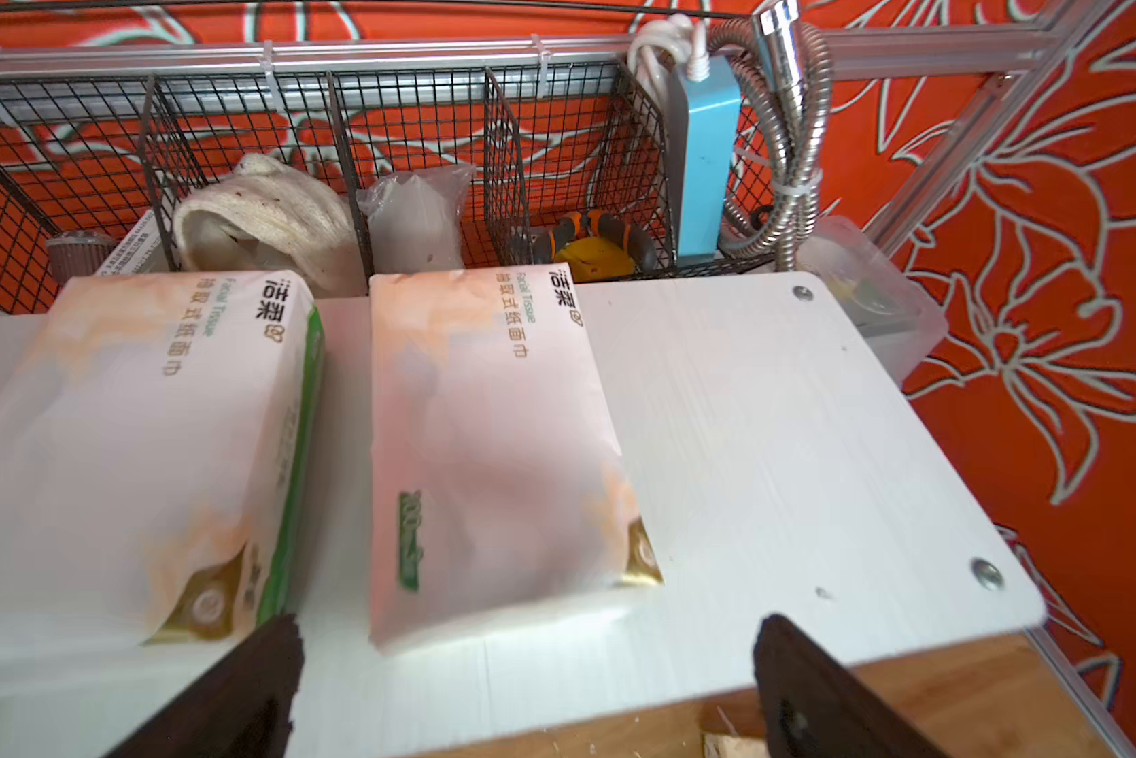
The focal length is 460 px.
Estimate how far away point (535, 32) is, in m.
0.34
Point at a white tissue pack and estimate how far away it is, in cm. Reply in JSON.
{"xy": [511, 541], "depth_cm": 13.2}
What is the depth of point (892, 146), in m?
0.56
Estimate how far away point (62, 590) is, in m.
0.12
